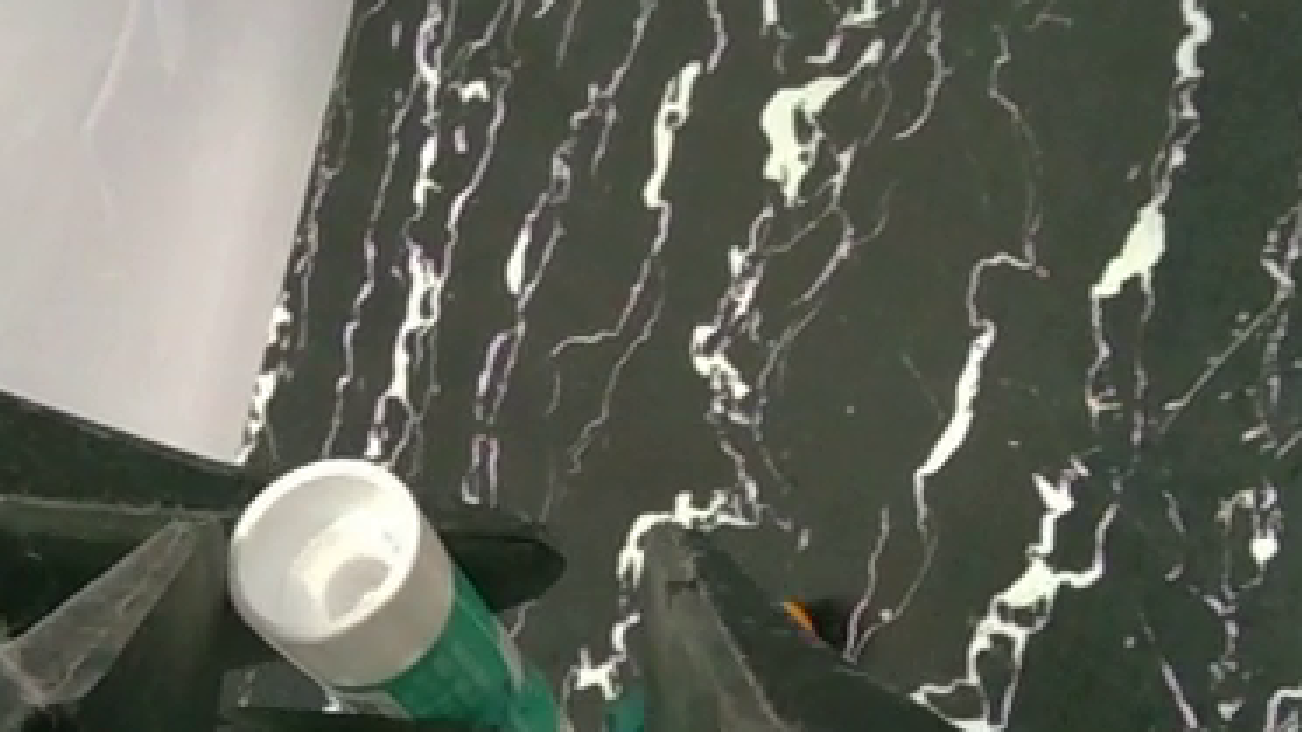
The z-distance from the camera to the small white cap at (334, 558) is 14.5 centimetres.
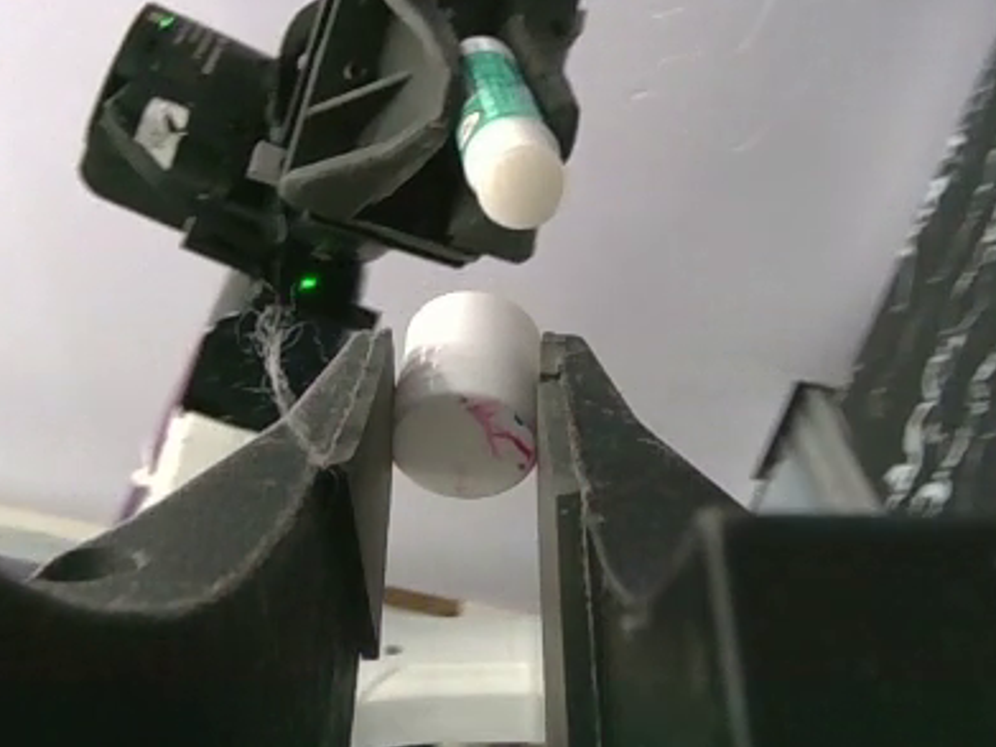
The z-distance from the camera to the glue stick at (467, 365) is 14.4 centimetres.
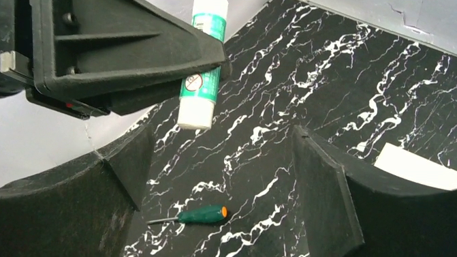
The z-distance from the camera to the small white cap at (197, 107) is 14.7 centimetres.
